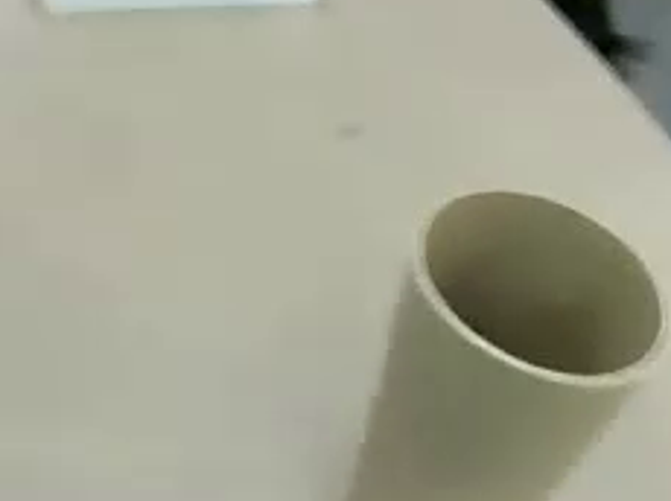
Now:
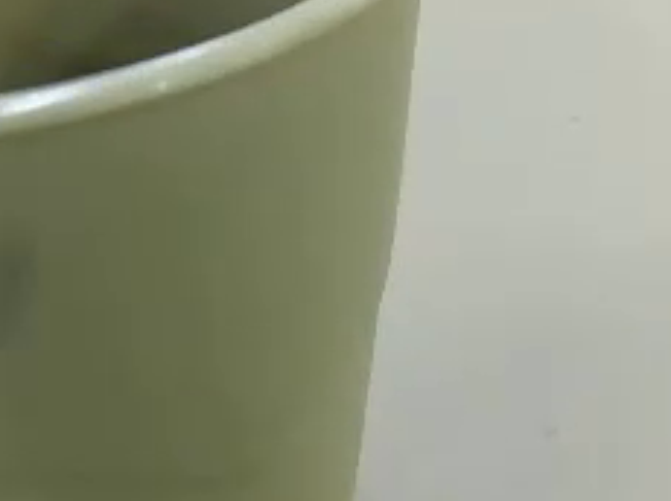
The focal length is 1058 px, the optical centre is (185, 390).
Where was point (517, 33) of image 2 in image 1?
[434, 135]
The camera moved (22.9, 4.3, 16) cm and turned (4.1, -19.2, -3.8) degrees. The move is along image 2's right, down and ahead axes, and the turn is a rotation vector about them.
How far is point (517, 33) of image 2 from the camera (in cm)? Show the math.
Same point in image 1: (434, 135)
Lens distortion: too large to triangulate
Estimated depth ≈ 38.7 cm
